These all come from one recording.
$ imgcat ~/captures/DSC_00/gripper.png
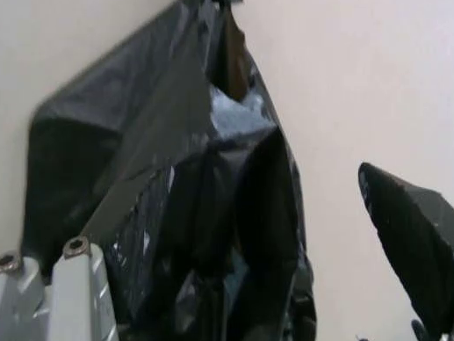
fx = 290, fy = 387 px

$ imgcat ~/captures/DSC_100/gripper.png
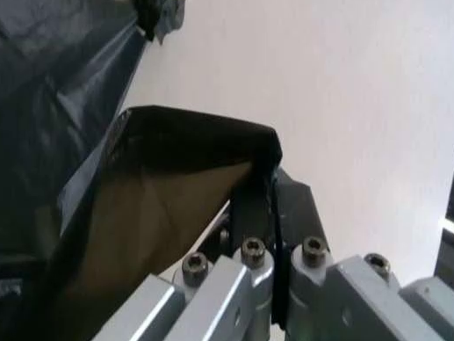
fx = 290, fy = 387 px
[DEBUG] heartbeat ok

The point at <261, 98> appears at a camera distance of 56.1 cm.
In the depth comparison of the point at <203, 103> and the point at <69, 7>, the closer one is the point at <69, 7>.
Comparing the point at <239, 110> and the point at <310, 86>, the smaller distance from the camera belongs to the point at <239, 110>.
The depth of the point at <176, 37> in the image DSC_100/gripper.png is 42.6 cm.
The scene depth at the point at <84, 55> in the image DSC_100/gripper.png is 32.5 cm.
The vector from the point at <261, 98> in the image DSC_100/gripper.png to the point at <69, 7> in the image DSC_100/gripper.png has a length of 34.5 cm.
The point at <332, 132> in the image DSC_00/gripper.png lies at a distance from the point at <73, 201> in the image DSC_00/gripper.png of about 37.9 cm.
